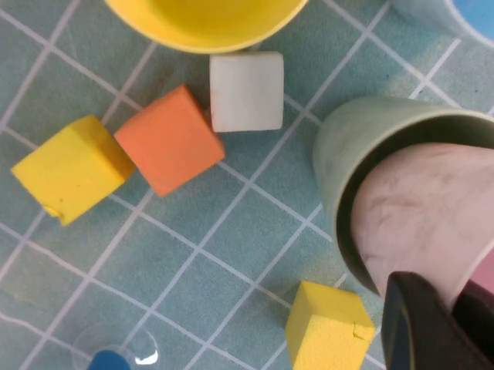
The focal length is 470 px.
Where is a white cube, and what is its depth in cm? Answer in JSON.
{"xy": [246, 91], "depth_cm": 21.0}
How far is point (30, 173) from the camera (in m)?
0.209
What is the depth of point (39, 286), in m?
0.263
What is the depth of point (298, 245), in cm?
26.5
